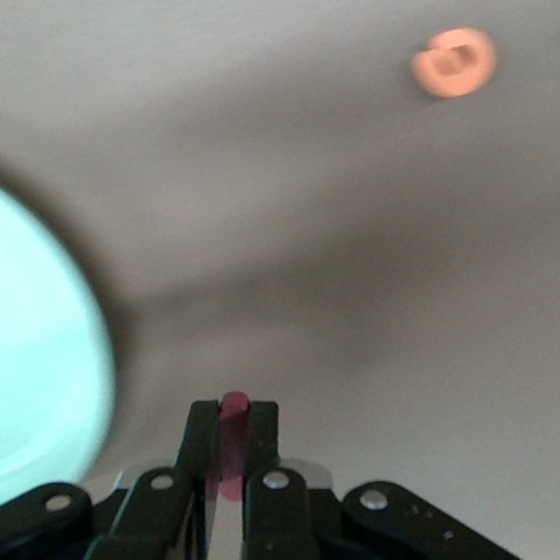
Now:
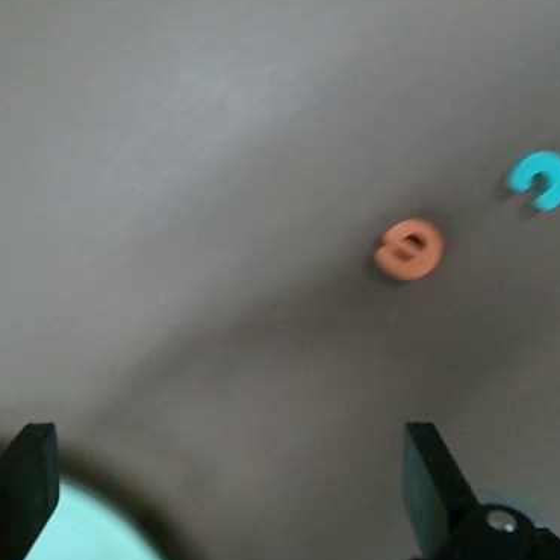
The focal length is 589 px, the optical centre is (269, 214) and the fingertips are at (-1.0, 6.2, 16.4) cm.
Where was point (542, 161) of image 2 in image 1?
out of view
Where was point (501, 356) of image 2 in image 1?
[501, 208]
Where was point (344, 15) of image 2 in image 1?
out of view
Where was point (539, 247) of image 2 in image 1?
out of view
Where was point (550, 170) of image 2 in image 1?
out of view
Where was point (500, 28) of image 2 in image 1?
out of view
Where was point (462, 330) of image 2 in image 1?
[473, 170]
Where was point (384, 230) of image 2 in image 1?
[436, 33]
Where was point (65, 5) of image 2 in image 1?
out of view
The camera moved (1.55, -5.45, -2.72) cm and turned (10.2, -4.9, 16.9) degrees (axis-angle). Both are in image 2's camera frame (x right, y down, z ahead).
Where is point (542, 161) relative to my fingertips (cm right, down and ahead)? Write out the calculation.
Same point in image 1: out of view, so can't triangulate
Estimated depth ~ 24.5 cm
Right of the camera = (x - centre x) * depth / focal length = (542 - 269) * 24.5 / 589 = 11.4 cm
Down from the camera = (y - centre y) * depth / focal length = (161 - 214) * 24.5 / 589 = -2.2 cm
Offset = (right, down, depth) - fingertips = (11.4, -2.2, 24.5) - (-1.0, 6.2, 16.4) = (12.4, -8.4, 8.1) cm
Between the fingers? no
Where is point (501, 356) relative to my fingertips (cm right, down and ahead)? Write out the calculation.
Same point in image 1: (501, 208)
Lens distortion: small
Without the rotation = (501, 208) rotated by (-10.2, 4.9, -16.9) degrees = (565, 236)
Disparity in y = 236 - 356 = -120 px
Pixels from centre = 236 - 214 = 22 px
Depth = (focal length * move down - pixels from centre * move ahead) / disparity = (589 * (-5.45) - 22 * (-2.72)) / (-120) = (-3210.05 - (-59.84)) / (-120) = -3150.21 / (-120) = 26.3 cm
Right of the camera = (x - centre x) * depth / focal length = (501 - 269) * 26.3 / 589 = 10.4 cm
Down from the camera = (y - centre y) * depth / focal length = (356 - 214) * 26.3 / 589 = 6.3 cm
Offset = (right, down, depth) - fingertips = (10.4, 6.3, 26.3) - (-1.0, 6.2, 16.4) = (11.4, 0.1, 9.9) cm
Between the fingers? no
